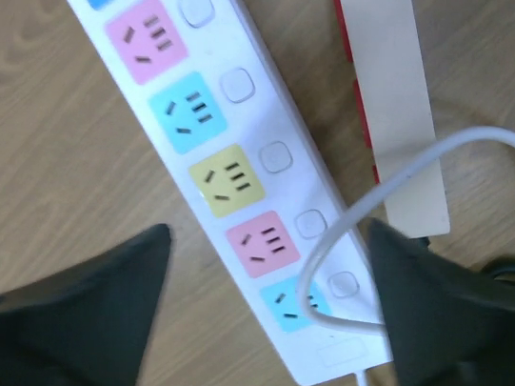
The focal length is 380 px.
> The socket at 226,179 is on the left or the right of the end effector?
left
> The white power strip at 162,14, left of the hand or right of it?
left
> How far in the gripper's pointing direction does the white power strip at 162,14 lie beyond the fingertips? In millimeters, please. Roughly is fine.
110
> How far ahead of your fingertips is the socket at 226,179, counting only the way the gripper faces? In millimeters, please. Roughly is fine.
58
